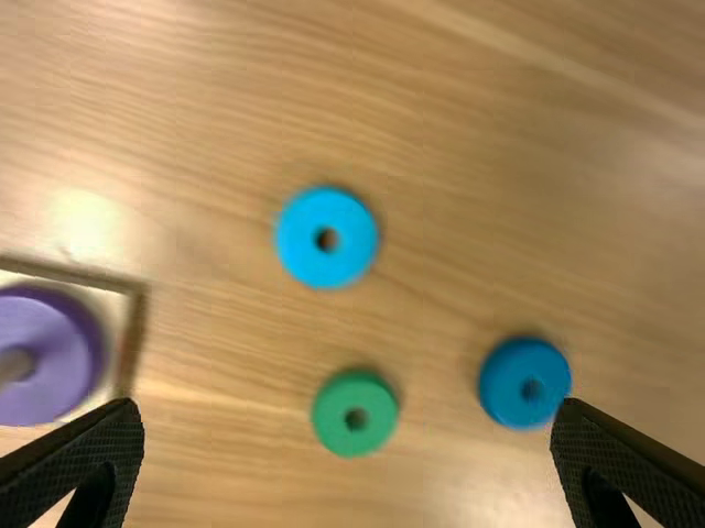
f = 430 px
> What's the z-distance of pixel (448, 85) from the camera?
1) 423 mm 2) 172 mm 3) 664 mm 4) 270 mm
4
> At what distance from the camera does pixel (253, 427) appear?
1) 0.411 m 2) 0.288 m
2
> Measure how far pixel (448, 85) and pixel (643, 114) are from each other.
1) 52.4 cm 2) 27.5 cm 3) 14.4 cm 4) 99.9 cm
3
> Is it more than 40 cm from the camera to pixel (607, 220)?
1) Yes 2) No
2
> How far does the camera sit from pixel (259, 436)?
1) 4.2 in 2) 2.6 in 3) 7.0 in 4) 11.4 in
4
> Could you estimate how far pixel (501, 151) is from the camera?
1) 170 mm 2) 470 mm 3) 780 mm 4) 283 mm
4
